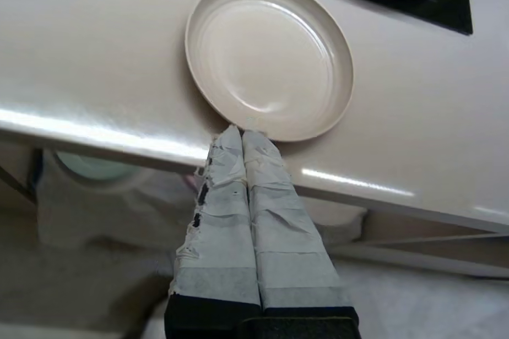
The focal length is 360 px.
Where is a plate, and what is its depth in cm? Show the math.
Location: (269, 57)
Edge pixels: (188, 26), (351, 89)
Size in pixels = sqrt((351 - 188)^2 + (89 - 26)^2) = 175 px
True size: about 19.5 cm
Depth = focal length * true size / size in pixels = 360 * 19.5 / 175 = 40.1 cm
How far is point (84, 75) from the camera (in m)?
0.347
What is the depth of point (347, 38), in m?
0.450
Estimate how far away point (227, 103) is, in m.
0.379
